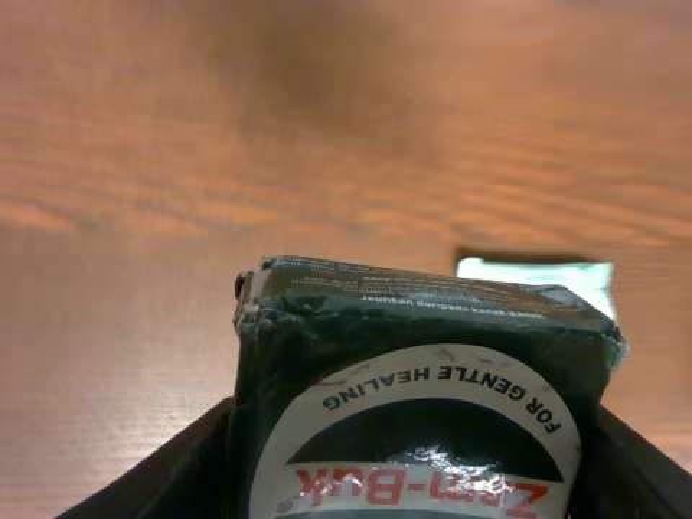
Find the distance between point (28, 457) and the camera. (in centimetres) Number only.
29.0

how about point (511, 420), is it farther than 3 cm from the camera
Yes.

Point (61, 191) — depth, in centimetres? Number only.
29.5

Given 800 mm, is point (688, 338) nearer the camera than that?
Yes.

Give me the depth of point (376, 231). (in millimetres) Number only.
327

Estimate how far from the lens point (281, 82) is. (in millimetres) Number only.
318

